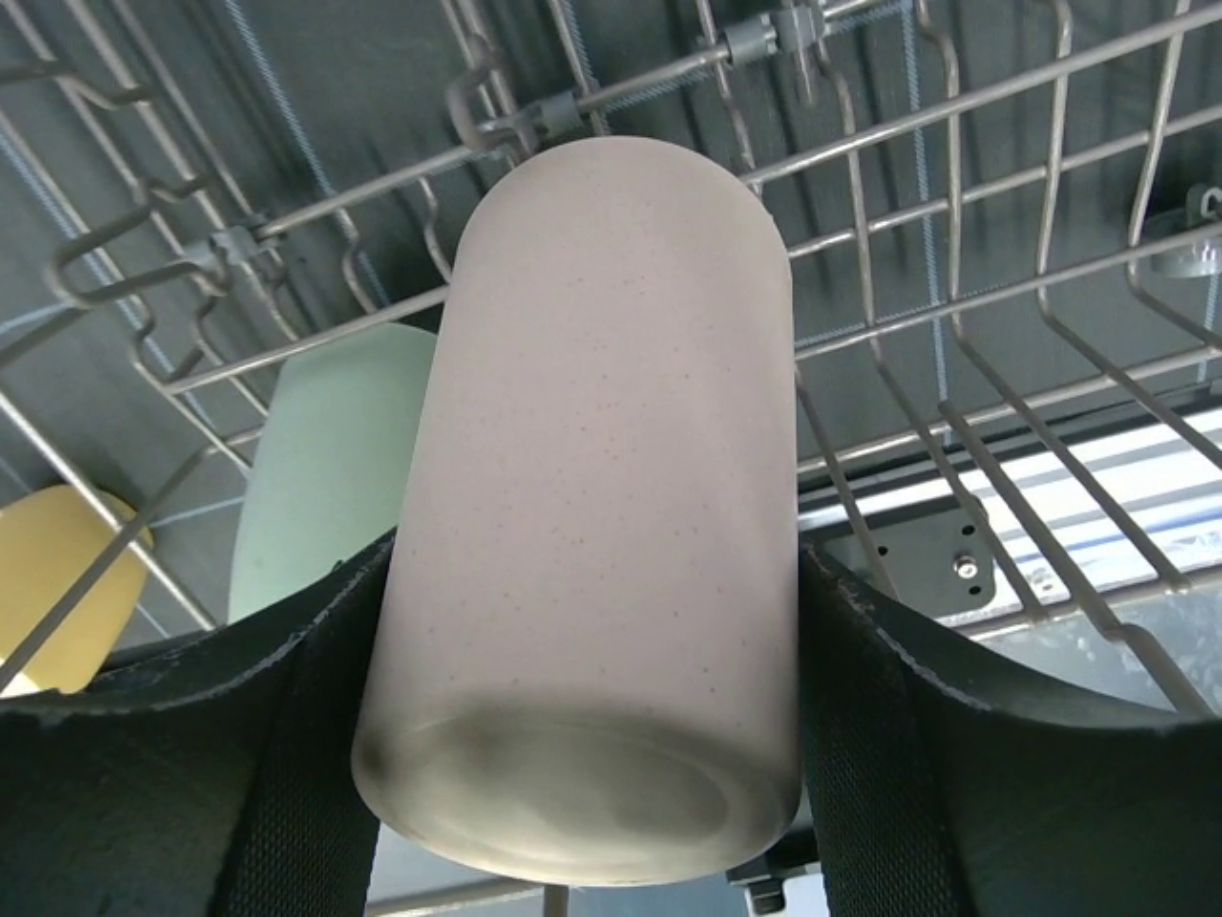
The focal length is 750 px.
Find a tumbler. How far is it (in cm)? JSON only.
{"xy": [592, 478], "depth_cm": 10.0}
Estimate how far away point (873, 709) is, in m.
0.096
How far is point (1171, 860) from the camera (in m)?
0.050
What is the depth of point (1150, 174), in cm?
22.6
